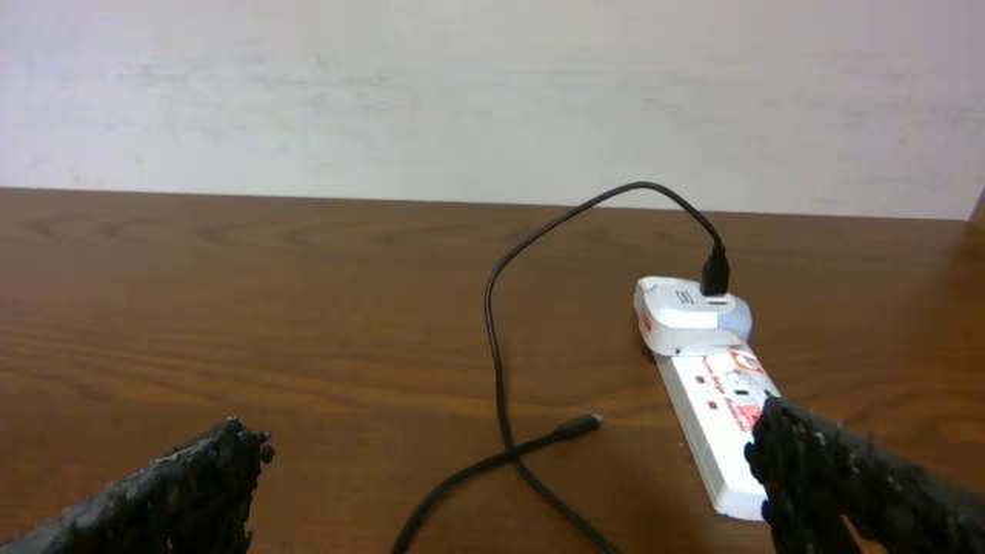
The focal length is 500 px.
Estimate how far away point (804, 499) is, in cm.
8.1
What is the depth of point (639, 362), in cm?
36.2
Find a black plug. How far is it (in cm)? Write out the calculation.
Pixel: (716, 266)
Opposite edges: (714, 248), (714, 296)
Span in the image = 296 - 248 = 48 px
Physical span ≈ 3.3 cm
Distance = focal length * physical span / span in the image = 500 * 3.3 / 48 = 34.4 cm
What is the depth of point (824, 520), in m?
0.08
